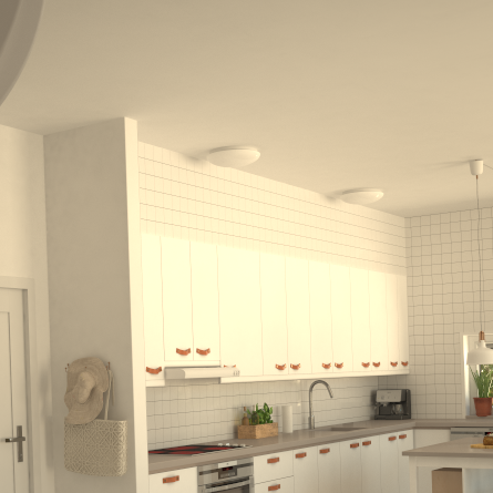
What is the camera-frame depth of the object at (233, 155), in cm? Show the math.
Edge pixels: (205, 156), (260, 156)
Actual size across the line of sight ≈ 35.7 cm
Size in pixels = 260 - 205 = 55 px
Focal length ≈ 980 px
Distance = focal length * actual size / size in pixels = 980 * 35.7 / 55 = 636.1 cm
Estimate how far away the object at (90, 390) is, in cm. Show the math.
Edge pixels: (89, 357), (83, 424)
Actual size across the line of sight ≈ 39.1 cm
Size in pixels = sqrt((89 - 83)^2 + (424 - 357)^2) = 67 px
Distance = focal length * actual size / size in pixels = 980 * 39.1 / 67 = 571.9 cm
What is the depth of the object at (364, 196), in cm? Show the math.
Edge pixels: (339, 196), (382, 196)
Actual size across the line of sight ≈ 35.9 cm
Size in pixels = 382 - 339 = 43 px
Distance = focal length * actual size / size in pixels = 980 * 35.9 / 43 = 818.2 cm
